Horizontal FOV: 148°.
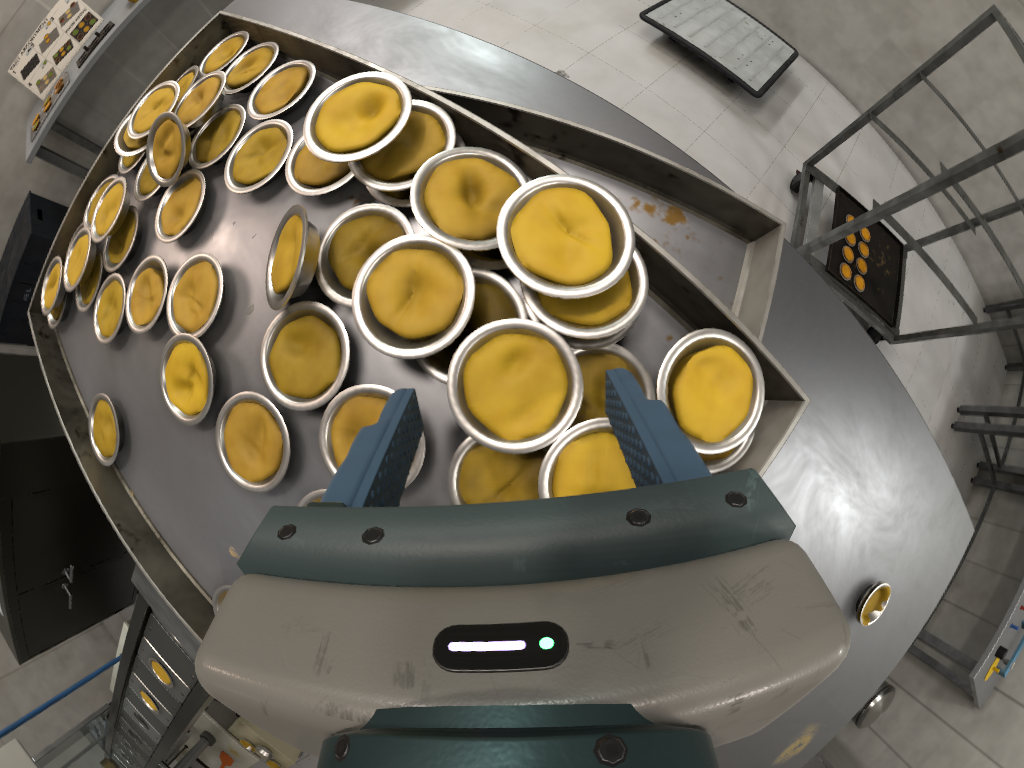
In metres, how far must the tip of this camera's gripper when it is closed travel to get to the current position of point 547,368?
0.031

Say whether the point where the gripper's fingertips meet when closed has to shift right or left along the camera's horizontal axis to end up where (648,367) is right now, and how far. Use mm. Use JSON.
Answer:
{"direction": "right", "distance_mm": 78}

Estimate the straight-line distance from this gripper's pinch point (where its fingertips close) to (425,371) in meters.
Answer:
0.063

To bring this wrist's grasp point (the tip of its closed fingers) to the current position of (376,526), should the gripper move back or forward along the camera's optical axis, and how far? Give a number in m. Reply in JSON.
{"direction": "back", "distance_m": 0.092}

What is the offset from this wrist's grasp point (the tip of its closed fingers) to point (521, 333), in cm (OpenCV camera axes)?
(0.5, -3.1, 2.5)

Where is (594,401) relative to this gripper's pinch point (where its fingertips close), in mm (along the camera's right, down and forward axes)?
(44, 3, 42)

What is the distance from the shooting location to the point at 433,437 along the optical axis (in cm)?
21.9

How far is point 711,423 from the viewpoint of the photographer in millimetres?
183

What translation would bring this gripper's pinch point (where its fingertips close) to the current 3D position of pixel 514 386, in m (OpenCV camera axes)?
(0.001, -0.005, 0.022)

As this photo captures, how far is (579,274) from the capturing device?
0.558ft

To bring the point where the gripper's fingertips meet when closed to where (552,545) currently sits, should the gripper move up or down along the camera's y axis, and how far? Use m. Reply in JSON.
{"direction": "down", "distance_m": 0.021}

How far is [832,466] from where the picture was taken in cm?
32.8

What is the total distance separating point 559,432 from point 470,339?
6.1 cm

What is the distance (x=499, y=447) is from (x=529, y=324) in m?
0.060

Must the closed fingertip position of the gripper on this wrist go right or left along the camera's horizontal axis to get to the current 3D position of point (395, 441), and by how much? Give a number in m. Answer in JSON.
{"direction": "left", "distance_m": 0.039}

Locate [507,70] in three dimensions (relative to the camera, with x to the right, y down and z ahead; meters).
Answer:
(-0.005, -0.346, 0.342)

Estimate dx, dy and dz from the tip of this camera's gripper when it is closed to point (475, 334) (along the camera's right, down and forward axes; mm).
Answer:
(-17, -30, 22)

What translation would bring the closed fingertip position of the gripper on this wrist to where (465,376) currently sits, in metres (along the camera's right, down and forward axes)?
(-0.022, -0.010, 0.023)

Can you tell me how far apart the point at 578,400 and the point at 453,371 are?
60 mm

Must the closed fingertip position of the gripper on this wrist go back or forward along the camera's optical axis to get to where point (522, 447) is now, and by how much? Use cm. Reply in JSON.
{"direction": "forward", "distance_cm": 2.1}
